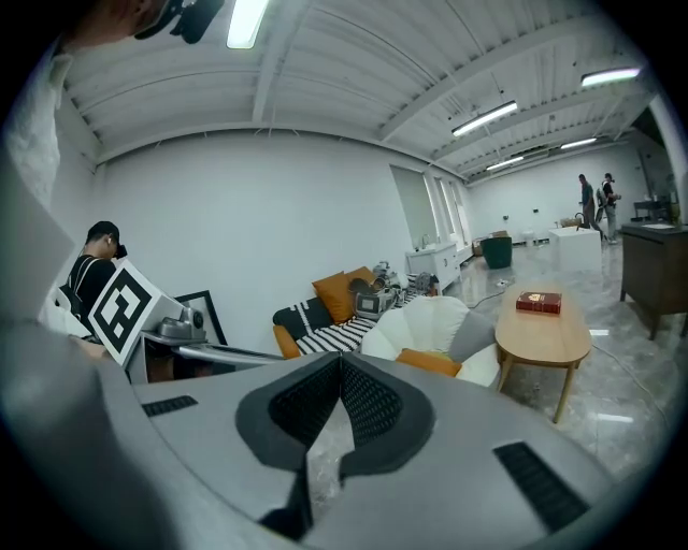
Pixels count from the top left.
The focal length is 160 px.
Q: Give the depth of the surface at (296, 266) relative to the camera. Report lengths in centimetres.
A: ~162.7 centimetres
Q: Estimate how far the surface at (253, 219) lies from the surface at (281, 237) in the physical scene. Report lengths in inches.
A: ~13.1 inches
